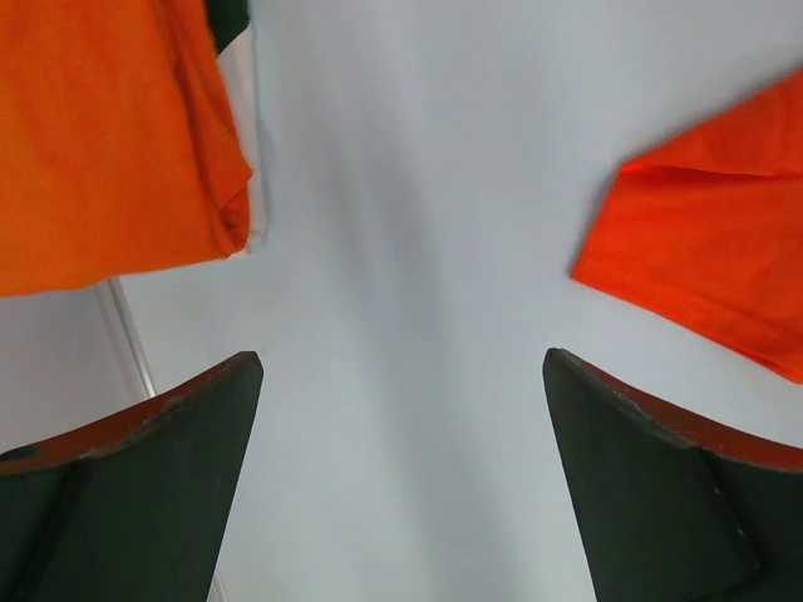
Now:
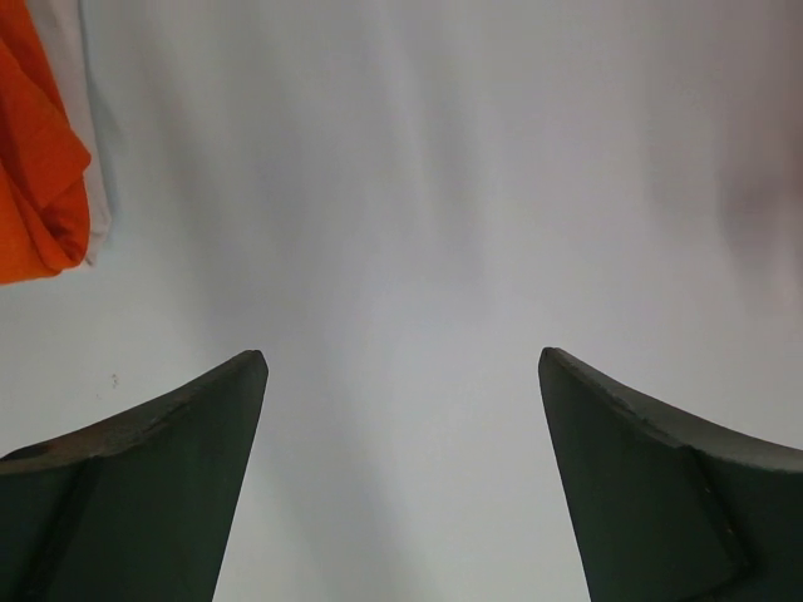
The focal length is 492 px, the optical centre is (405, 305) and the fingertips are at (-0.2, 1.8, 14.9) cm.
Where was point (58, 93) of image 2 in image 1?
[234, 127]
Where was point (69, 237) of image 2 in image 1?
[236, 230]
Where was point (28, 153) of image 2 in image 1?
[214, 170]
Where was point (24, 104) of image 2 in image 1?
[213, 135]
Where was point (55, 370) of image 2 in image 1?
[224, 336]
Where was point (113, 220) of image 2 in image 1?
[269, 221]
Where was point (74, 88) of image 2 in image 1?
[246, 123]
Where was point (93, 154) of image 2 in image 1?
[255, 170]
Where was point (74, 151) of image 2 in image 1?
[242, 167]
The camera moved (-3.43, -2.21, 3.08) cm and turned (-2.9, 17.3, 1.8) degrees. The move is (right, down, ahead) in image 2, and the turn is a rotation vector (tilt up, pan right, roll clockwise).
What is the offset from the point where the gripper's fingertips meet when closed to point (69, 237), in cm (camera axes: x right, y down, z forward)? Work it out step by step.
Match in image 1: (236, 230)
Lens distortion: small
Corrected for the turn = (236, 230) rotated by (2.9, -17.3, -1.8) degrees = (38, 198)
Parallax in y = 198 − 237 = -39 px
Pixels from centre = 198 − 305 = -107 px
Depth = (focal length × move down − pixels from centre × move ahead) ÷ parallax = (492 × (-2.21) − (-107) × 3.08) ÷ (-39) = (-1087.32 − (-329.56)) ÷ (-39) = -757.76 ÷ (-39) = 19.4 cm
Right of the camera ≈ -13.4 cm
Down from the camera ≈ -2.7 cm
From the fingertips = (right, down, depth) − fingertips = (-13.4, -2.7, 19.4) − (-0.2, 1.8, 14.9) = (-13.2, -4.5, 4.5) cm
Is that point where the fingertips would close? no
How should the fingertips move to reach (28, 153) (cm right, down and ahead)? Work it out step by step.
Match in image 1: (214, 170)
Lens distortion: small
Corrected for the turn = (214, 170) rotated by (2.9, -17.3, -1.8) degrees = (2, 123)
Parallax in y = 123 − 153 = -30 px
Pixels from centre = 123 − 305 = -182 px
Depth = (focal length × move down − pixels from centre × move ahead) ÷ parallax = (492 × (-2.21) − (-182) × 3.08) ÷ (-30) = (-1087.32 − (-560.56)) ÷ (-30) = -526.76 ÷ (-30) = 17.6 cm
Right of the camera ≈ -13.7 cm
Down from the camera ≈ -5.5 cm
From the fingertips = (right, down, depth) − fingertips = (-13.7, -5.5, 17.6) − (-0.2, 1.8, 14.9) = (-13.5, -7.3, 2.7) cm
Is that point where the fingertips would close? no
